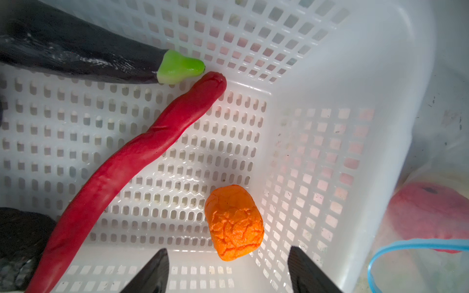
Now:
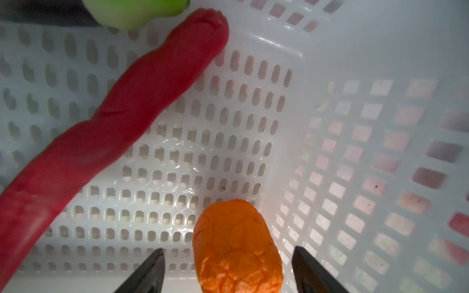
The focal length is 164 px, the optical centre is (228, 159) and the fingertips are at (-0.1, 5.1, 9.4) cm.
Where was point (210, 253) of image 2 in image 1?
[217, 209]
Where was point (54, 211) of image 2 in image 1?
[116, 190]
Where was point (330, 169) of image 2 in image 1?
[301, 165]
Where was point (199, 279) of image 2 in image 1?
[211, 225]
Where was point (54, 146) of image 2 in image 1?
[125, 148]
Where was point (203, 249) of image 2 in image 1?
[213, 207]
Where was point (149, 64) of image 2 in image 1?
[182, 100]
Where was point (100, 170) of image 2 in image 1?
[149, 163]
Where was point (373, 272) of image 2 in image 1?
[329, 227]
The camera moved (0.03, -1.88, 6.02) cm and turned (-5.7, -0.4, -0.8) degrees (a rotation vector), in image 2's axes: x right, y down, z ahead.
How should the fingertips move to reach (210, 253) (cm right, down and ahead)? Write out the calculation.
Same point in image 1: (217, 209)
Lens distortion: small
With the camera's turn undone = (217, 209) rotated by (5.7, 0.4, 0.8) degrees = (218, 191)
Shift in y = 191 - 253 = -62 px
Pixels from centre = 191 - 159 = 32 px
Depth = (focal length · move down - pixels from centre · move ahead) / shift = (164 · (-1.88) - 32 · 6.02) / (-62) = (-308.32 - 192.64) / (-62) = -500.96 / (-62) = 8.1 cm
Right of the camera ≈ -0.9 cm
Down from the camera ≈ 4.3 cm
Offset = (right, down, depth) - fingertips = (-0.9, 4.3, 8.1) - (-0.1, 5.1, 9.4) = (-0.8, -0.8, -1.3) cm
Is that point where the fingertips would close? maybe
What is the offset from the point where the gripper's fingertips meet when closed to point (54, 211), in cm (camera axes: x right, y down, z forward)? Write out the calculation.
Same point in image 1: (116, 190)
Lens distortion: small
With the camera's turn undone = (116, 190) rotated by (5.7, 0.4, 0.8) degrees = (119, 172)
Shift in x = 119 - 54 = 65 px
Pixels from centre = 119 - 228 = -109 px
Depth = (focal length · move right - pixels from centre · move ahead) / shift = (164 · 0.03 - (-109) · 6.02) / 65 = (4.92 - (-656.18)) / 65 = 661.1 / 65 = 10.2 cm
Right of the camera ≈ -10.8 cm
Down from the camera ≈ 2.9 cm
Offset = (right, down, depth) - fingertips = (-10.8, 2.9, 10.2) - (-0.1, 5.1, 9.4) = (-10.7, -2.2, 0.8) cm
Is that point where the fingertips would close? no
